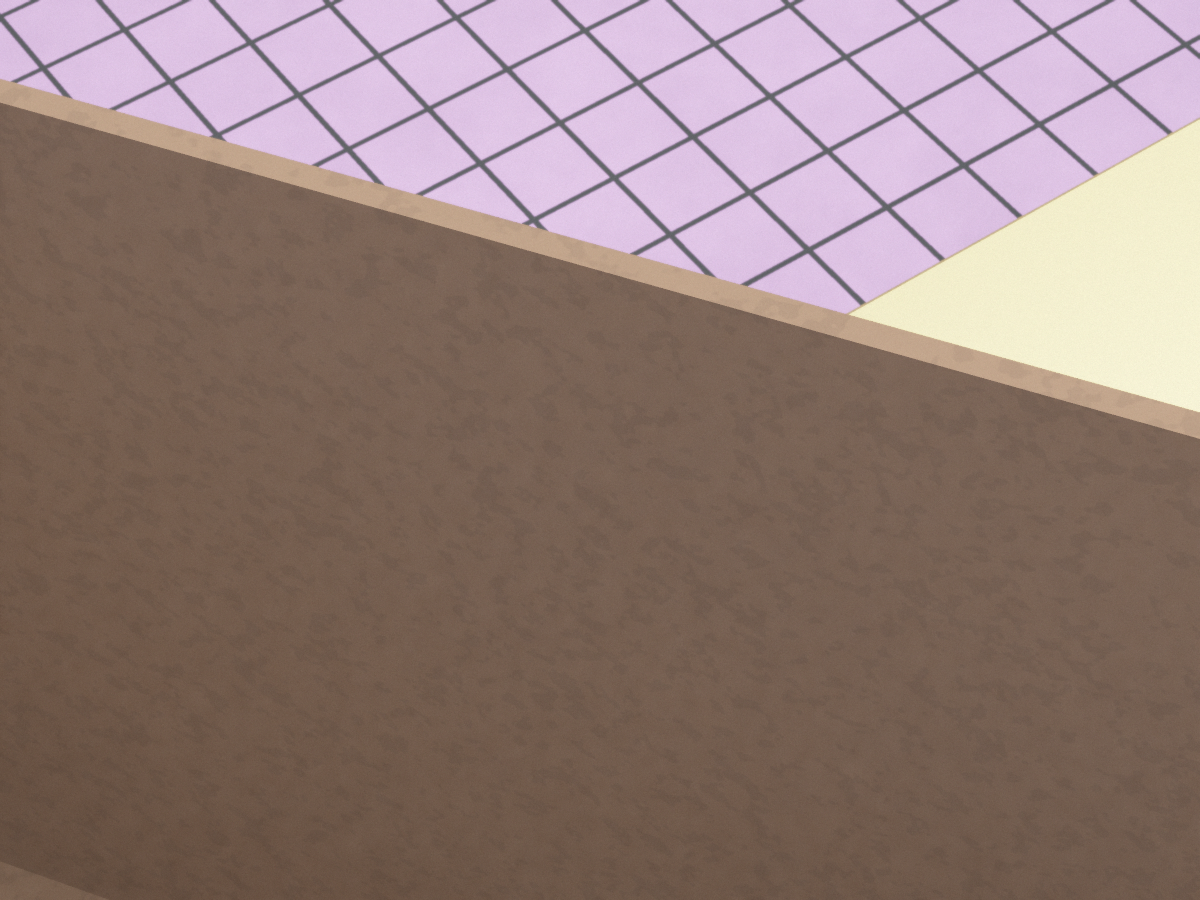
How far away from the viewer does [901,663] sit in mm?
446

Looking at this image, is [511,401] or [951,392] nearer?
[951,392]

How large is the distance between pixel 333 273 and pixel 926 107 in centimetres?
133.3

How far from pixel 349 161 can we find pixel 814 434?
1329 mm

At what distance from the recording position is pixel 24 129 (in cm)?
43.3

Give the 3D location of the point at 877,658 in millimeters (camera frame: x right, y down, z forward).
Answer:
(39, 29, 447)

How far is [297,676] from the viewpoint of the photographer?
514 millimetres

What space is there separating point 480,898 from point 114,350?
0.432 ft

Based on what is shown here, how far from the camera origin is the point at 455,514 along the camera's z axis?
46.2cm

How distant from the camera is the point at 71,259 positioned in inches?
17.79

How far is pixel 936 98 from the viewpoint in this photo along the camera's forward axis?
5.710 feet

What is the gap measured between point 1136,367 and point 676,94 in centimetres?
108.4

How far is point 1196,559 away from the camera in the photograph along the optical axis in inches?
15.90

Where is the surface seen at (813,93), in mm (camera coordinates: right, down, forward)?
(116, -194, 1746)

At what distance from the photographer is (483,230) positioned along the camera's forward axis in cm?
41.3

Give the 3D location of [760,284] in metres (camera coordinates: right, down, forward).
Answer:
(0.083, -0.086, 1.659)

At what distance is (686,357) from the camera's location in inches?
16.29

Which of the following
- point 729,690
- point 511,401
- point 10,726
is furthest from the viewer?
point 10,726

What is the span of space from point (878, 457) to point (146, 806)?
0.204 metres

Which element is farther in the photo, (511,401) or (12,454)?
(12,454)

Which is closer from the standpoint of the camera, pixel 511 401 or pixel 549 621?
pixel 511 401

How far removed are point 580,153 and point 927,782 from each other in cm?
127.6

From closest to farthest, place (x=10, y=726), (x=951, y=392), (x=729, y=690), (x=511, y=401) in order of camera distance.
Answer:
1. (x=951, y=392)
2. (x=511, y=401)
3. (x=729, y=690)
4. (x=10, y=726)
